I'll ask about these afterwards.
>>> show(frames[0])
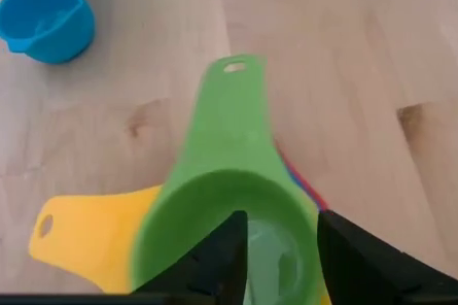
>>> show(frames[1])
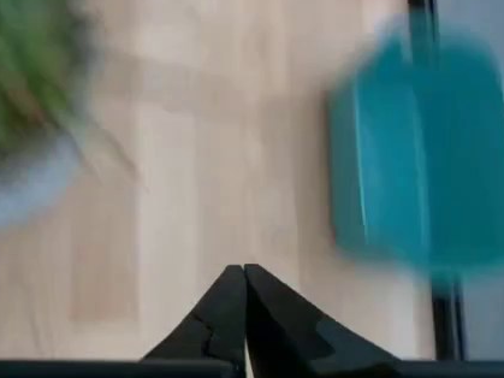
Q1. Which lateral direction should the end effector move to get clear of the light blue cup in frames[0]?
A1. right

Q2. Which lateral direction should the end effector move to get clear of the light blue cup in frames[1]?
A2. left

